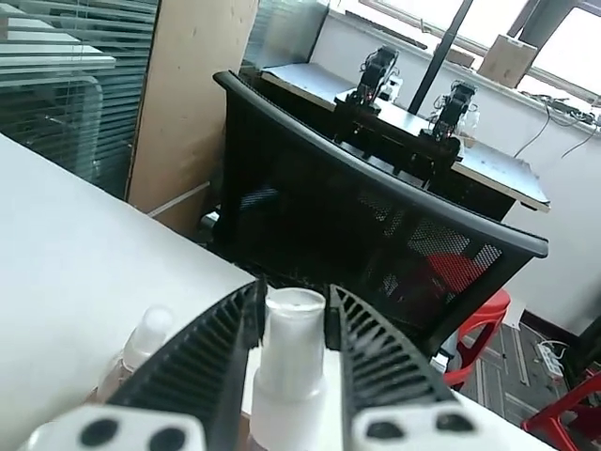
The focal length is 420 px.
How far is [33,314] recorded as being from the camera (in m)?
0.39

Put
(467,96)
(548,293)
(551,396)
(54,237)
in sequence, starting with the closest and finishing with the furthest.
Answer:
1. (54,237)
2. (467,96)
3. (551,396)
4. (548,293)

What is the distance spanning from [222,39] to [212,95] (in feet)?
0.58

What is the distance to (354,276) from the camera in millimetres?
682

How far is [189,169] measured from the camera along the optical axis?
58.07 inches

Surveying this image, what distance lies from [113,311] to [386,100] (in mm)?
1289

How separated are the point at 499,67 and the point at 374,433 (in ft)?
7.23

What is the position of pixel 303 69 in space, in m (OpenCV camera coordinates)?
(-0.025, -0.704, 1.913)

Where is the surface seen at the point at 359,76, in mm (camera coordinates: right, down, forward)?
(248, -744, 2111)

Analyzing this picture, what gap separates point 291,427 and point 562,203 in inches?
88.54

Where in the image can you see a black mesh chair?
[376, 215]

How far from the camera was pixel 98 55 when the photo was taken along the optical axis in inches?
38.92

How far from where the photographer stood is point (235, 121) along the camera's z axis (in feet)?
2.02

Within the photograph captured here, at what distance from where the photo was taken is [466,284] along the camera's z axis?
58.5 centimetres

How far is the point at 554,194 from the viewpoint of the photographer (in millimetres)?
2024

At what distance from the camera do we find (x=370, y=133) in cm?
134.8

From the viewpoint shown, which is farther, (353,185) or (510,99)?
(510,99)

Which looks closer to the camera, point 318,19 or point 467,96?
point 467,96
